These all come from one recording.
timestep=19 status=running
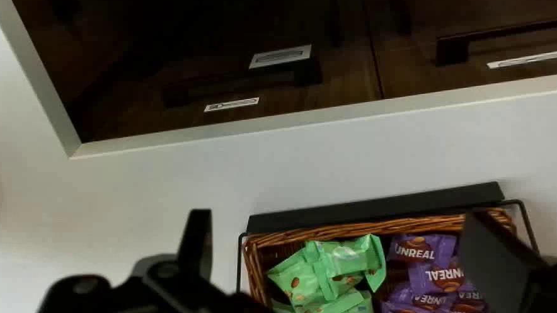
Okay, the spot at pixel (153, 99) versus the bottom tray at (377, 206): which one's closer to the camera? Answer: The bottom tray at (377, 206) sits closer.
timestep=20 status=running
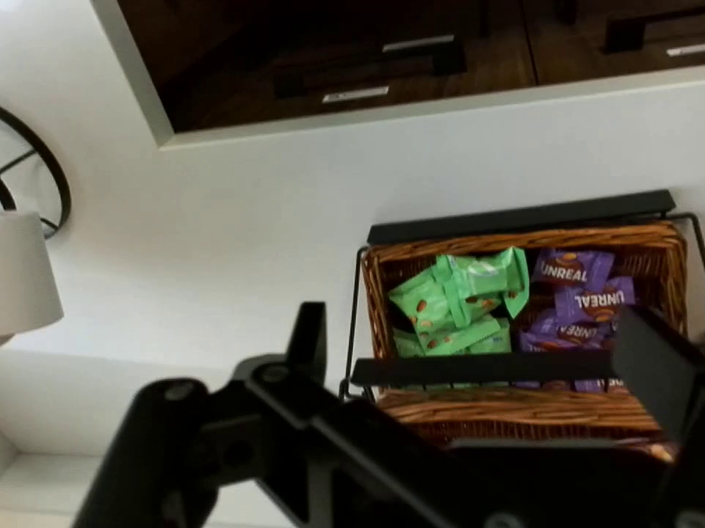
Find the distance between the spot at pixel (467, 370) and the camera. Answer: Close to 50.4 cm.
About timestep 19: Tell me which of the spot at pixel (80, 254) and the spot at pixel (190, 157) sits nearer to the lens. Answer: It looks like the spot at pixel (190, 157) is nearer.
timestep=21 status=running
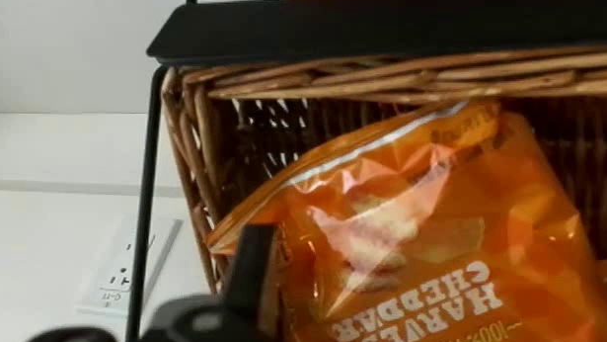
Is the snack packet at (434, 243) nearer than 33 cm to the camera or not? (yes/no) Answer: yes
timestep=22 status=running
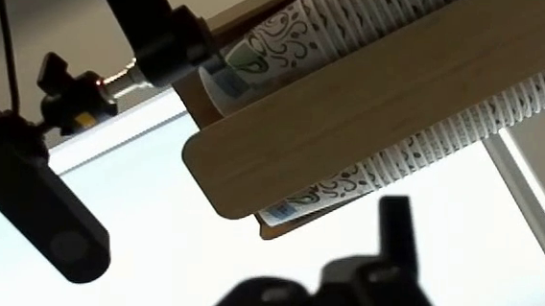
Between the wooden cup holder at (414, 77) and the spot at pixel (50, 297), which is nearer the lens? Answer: The wooden cup holder at (414, 77) is closest.
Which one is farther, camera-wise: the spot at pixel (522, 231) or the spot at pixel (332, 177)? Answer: The spot at pixel (522, 231) lies farther out.
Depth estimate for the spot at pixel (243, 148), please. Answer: Maybe 66.5 cm.
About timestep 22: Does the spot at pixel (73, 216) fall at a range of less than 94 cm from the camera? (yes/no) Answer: yes
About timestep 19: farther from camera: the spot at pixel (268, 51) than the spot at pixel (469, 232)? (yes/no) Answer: yes
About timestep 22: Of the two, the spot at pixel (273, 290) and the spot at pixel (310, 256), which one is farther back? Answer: The spot at pixel (310, 256) is further away.
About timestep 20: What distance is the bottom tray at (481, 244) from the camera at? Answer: The bottom tray at (481, 244) sits about 51.3 cm away.
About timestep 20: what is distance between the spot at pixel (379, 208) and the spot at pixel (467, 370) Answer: 18.7 cm
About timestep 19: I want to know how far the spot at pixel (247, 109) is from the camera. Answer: Close to 57.3 cm.
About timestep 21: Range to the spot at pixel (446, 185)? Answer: Around 23.8 cm.
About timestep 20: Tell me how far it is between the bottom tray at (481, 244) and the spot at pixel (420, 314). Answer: Around 10.8 cm, point to point.
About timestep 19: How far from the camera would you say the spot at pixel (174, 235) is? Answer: Approximately 61.1 cm.
